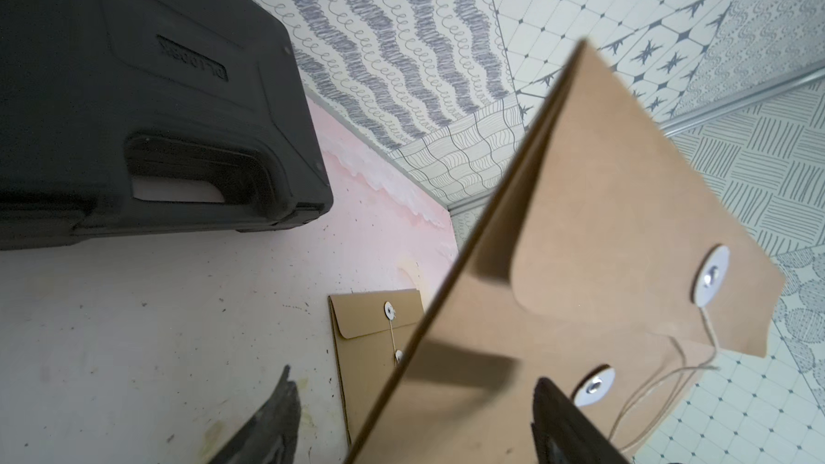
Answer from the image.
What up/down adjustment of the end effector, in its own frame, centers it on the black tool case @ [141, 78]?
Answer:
77 millimetres up
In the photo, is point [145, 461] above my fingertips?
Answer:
no
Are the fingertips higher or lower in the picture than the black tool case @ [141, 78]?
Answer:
lower
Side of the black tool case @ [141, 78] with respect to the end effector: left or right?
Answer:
left
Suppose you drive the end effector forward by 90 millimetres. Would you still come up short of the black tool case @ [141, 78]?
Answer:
yes
